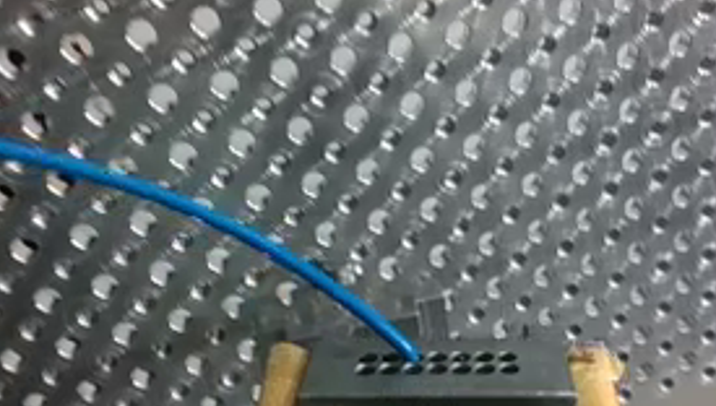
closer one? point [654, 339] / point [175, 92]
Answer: point [175, 92]
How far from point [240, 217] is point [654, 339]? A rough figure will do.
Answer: 0.19 metres
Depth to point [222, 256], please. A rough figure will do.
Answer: 0.30 metres
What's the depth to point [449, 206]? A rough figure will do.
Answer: 0.30 metres
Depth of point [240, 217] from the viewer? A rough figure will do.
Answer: 0.29 metres
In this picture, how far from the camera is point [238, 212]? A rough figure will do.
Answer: 0.29 metres
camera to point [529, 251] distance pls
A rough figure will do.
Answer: 0.31 metres
